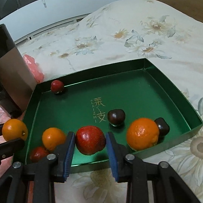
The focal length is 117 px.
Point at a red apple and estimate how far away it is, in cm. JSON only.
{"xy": [90, 139], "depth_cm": 11.2}
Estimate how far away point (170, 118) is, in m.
0.168
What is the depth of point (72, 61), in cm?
38.4
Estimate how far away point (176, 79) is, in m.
0.220
